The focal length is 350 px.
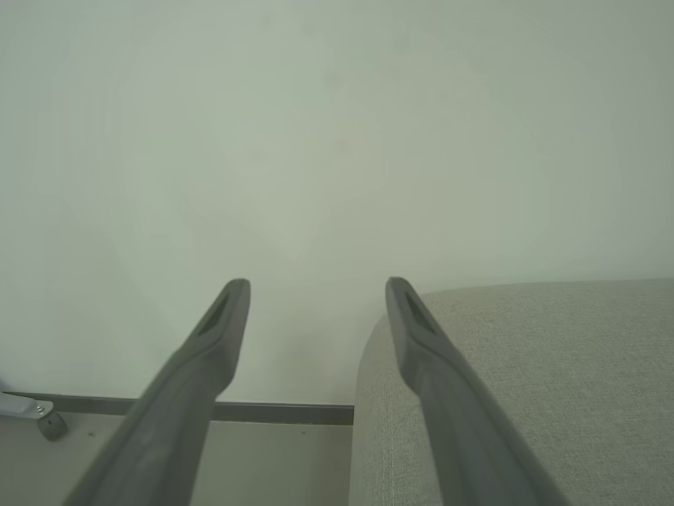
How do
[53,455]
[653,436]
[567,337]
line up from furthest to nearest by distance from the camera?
[53,455] → [567,337] → [653,436]

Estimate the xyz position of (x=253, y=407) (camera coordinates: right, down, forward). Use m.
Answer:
(-0.163, 0.302, 0.648)

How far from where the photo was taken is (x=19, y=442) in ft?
2.140

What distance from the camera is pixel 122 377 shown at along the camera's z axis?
661 mm

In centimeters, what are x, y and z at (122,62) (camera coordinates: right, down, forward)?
(-25.9, -23.1, 41.8)

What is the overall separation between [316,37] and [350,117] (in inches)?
3.49

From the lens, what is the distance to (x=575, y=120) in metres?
0.382

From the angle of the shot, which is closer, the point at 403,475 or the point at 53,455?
the point at 403,475

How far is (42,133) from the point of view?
1.540 ft

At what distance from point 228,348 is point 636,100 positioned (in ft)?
1.586

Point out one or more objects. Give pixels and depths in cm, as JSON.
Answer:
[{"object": "seat", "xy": [583, 387], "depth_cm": 25.2}, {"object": "caster", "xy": [50, 425], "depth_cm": 64.6}]

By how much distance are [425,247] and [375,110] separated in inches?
7.21

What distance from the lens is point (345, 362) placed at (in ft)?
1.876

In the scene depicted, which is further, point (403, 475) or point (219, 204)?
point (219, 204)

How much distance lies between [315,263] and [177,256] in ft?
0.713

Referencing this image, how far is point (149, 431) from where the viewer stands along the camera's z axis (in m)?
0.058

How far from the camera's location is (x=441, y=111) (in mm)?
397

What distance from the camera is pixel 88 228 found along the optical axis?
52.4 cm
